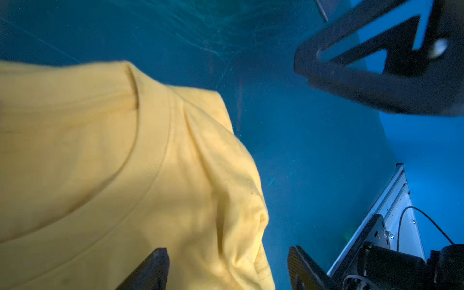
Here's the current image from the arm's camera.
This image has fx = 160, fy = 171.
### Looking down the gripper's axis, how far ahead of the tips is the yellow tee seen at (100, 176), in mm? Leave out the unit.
18

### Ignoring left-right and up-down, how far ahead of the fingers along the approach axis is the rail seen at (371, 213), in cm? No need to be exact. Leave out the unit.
15

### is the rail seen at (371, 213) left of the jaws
No.

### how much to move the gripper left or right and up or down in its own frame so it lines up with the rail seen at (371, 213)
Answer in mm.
257 to the right and 143 down

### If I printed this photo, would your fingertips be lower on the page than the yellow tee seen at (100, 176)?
Yes.

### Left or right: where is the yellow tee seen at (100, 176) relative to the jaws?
left

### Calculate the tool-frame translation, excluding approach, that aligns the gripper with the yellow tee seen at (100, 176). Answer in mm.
79 to the left and 30 up

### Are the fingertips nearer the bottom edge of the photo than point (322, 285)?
No.

